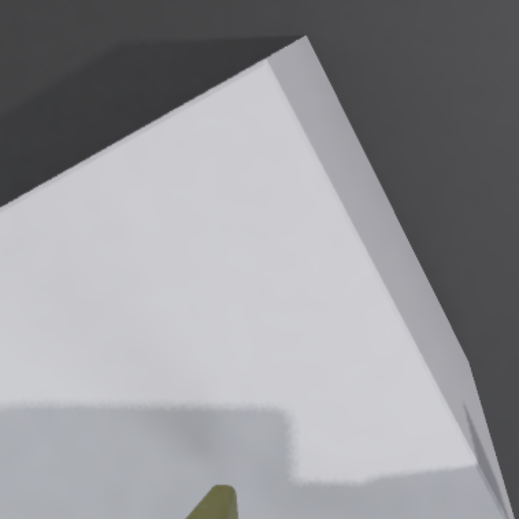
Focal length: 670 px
The horizontal offset in the image from the tool tip to the box at (207, 363) is 43 millimeters left.
Distance from the claw tips to the spot at pixel (462, 419) is estimated at 29 millimeters.
The along-axis distance from the fingertips to the box at (207, 363) works out to 13 millimeters.
To face the box at (207, 363) head-on, the arm should shift in its camera frame up.
